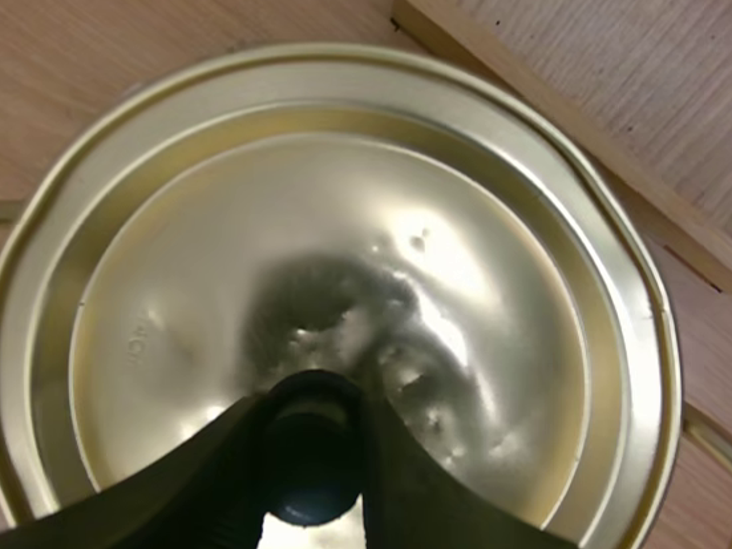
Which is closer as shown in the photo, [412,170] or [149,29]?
[412,170]

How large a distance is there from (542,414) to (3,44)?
21.7cm

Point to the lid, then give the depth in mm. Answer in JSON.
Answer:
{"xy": [466, 237], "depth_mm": 123}

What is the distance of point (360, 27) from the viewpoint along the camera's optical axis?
0.18m

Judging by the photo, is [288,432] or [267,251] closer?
[288,432]

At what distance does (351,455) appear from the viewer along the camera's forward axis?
0.10 metres

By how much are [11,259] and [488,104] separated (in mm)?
116

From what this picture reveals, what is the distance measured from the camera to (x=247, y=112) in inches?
4.68

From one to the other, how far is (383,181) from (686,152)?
0.411 feet

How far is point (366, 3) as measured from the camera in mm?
182

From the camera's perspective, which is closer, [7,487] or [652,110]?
[7,487]

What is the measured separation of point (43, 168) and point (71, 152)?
0.09 meters

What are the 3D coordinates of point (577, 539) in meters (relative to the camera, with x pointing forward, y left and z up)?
(0.132, -0.055, -0.069)

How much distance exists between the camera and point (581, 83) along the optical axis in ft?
0.58

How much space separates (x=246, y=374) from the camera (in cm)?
13.0

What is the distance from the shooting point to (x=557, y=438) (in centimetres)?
13.1

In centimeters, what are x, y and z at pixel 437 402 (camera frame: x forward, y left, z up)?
(12.9, -1.8, -3.2)

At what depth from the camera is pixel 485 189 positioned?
121 mm
